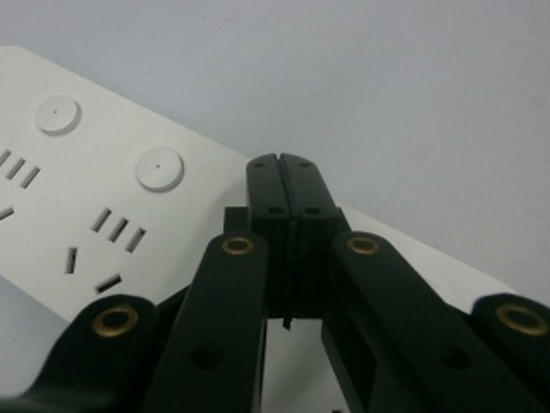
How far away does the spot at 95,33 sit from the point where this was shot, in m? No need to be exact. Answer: Close to 0.17m.
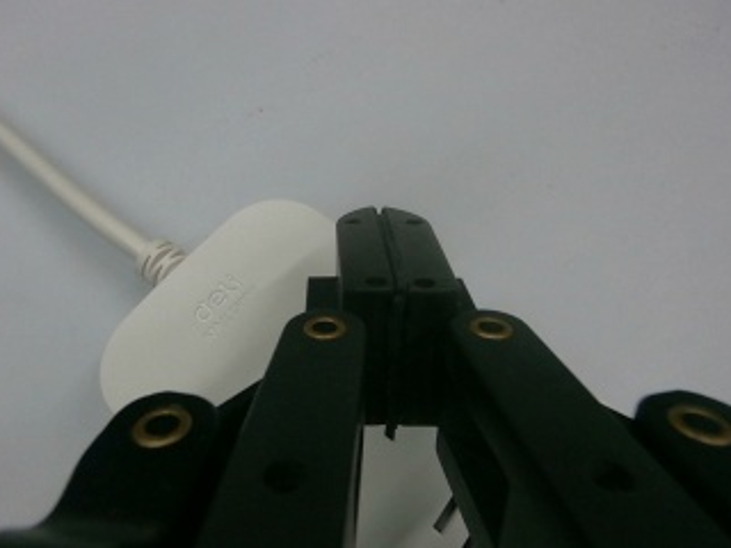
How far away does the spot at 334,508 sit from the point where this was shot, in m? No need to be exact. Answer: Close to 0.05m.
